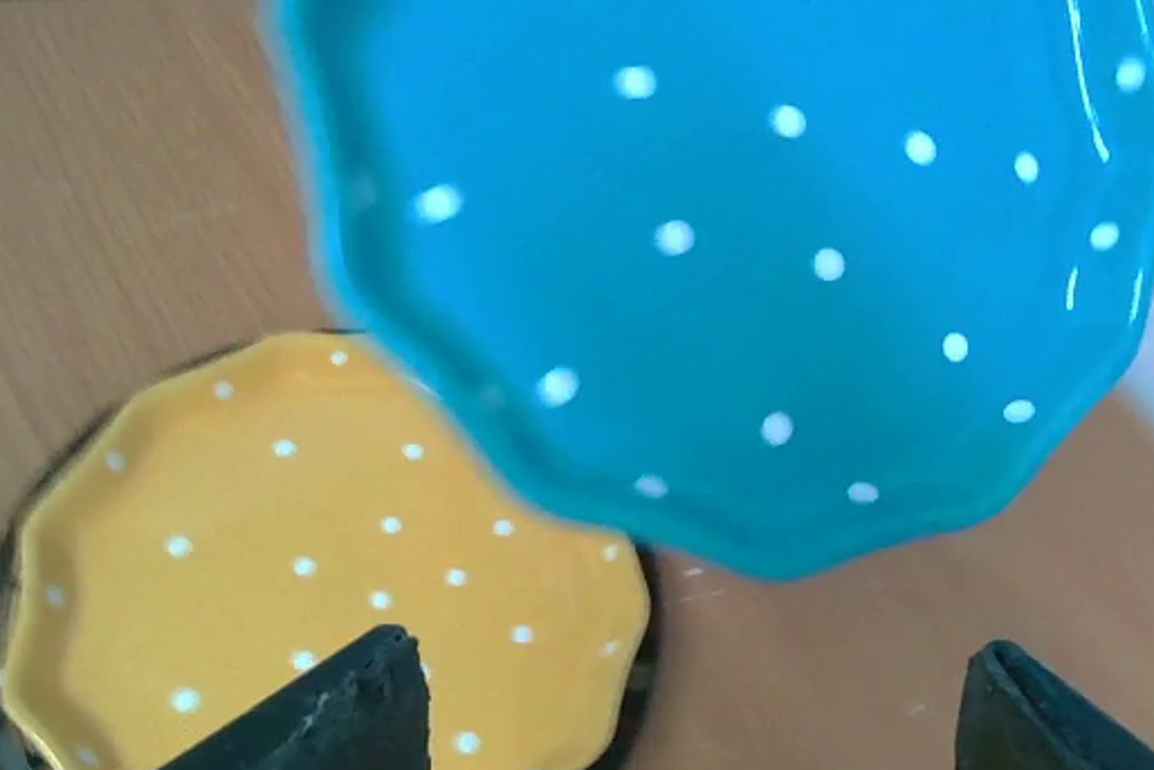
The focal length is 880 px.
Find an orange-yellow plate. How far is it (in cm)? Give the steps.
Position in the image: (277, 501)
Opposite edges: (25, 522), (627, 669)
Size in pixels = √((627 - 25)² + (669 - 522)²) = 620 px
Physical size ≈ 20.1 cm
Depth = focal length · physical size / size in pixels = 880 · 20.1 / 620 = 28.5 cm
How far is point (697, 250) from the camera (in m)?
0.19
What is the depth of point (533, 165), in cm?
17.7
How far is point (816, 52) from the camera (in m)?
0.20
